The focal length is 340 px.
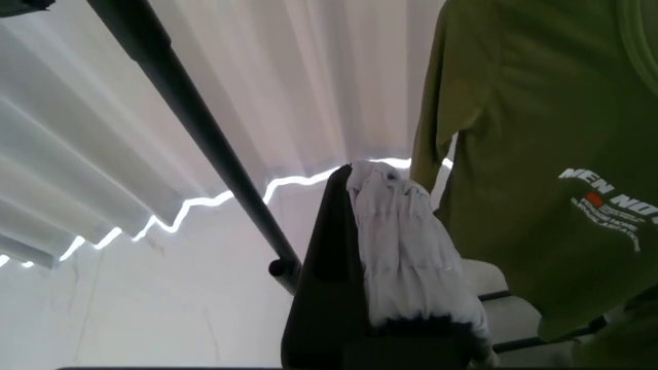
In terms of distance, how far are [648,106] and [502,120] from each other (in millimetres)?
129

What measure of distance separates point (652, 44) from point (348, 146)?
1054 millimetres

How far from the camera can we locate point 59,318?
4.168 feet

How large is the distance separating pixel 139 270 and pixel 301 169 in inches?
30.00

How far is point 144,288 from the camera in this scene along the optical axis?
127.6 cm

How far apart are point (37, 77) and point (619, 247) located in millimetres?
1188

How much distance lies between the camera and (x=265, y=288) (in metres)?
1.193

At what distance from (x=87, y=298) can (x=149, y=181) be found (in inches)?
21.38

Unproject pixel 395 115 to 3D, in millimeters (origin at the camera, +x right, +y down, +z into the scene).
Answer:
(243, -259, 1188)

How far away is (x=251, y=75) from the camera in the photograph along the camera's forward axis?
968 mm

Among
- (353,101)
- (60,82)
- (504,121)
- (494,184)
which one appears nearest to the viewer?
(504,121)

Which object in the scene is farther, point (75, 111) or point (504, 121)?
point (75, 111)

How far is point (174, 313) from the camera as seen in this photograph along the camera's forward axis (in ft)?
3.936

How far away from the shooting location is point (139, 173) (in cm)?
117.1

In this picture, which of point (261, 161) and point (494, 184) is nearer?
point (494, 184)

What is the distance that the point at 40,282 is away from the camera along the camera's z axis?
54.14 inches

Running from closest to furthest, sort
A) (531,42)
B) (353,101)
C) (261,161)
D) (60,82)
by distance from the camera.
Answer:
1. (531,42)
2. (60,82)
3. (353,101)
4. (261,161)

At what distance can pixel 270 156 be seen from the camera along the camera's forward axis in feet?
4.222

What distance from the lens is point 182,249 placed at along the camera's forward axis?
4.381 feet

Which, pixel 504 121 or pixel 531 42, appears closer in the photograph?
pixel 531 42

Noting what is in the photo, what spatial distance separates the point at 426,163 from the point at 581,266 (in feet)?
0.822

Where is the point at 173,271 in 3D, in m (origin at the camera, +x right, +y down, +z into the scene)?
(-0.595, 0.324, 1.291)

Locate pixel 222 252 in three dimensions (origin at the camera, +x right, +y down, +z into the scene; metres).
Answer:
(-0.405, 0.249, 1.299)
